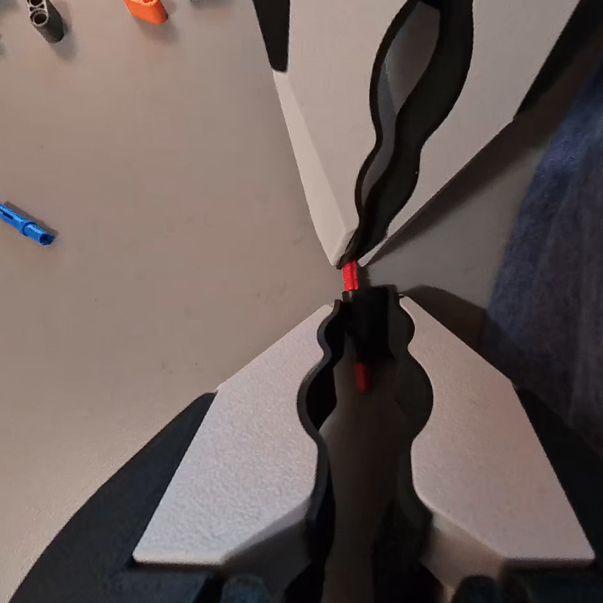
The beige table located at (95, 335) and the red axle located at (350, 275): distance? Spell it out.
Nine centimetres.
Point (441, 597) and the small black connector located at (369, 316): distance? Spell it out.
Nine centimetres.
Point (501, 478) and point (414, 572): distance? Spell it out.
Nine centimetres.
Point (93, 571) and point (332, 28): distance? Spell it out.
Ten centimetres.
